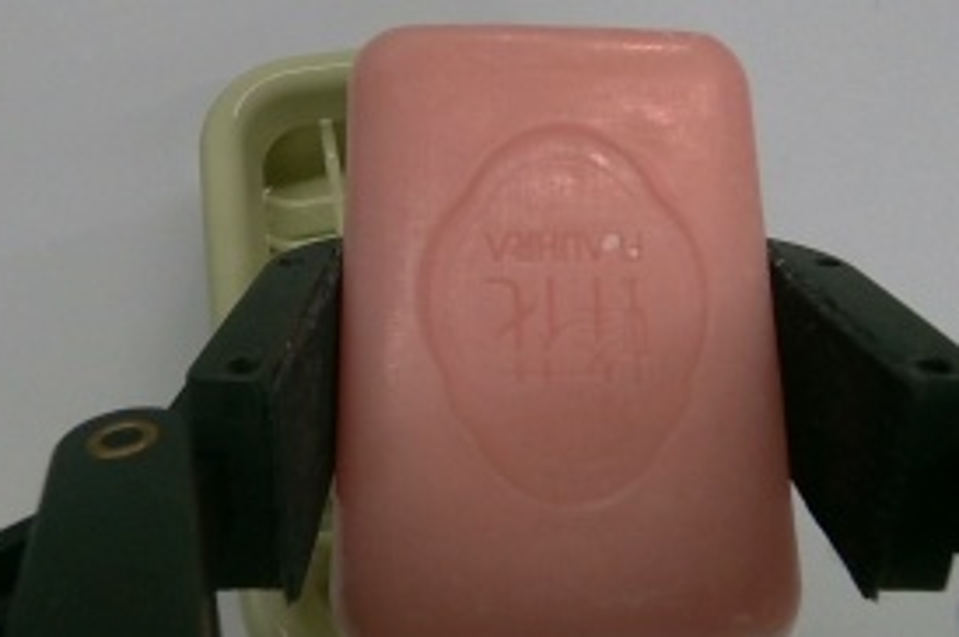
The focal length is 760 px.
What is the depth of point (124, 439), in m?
0.065
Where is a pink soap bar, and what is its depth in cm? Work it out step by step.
Position in the image: (565, 519)
Edges: (344, 346), (775, 346)
Size in pixels = 775 − 344 = 431 px
Real size ≈ 4.9 cm
Depth = focal length × real size / size in pixels = 760 × 4.9 / 431 = 8.6 cm
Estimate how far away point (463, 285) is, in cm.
8.4
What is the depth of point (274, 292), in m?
0.084
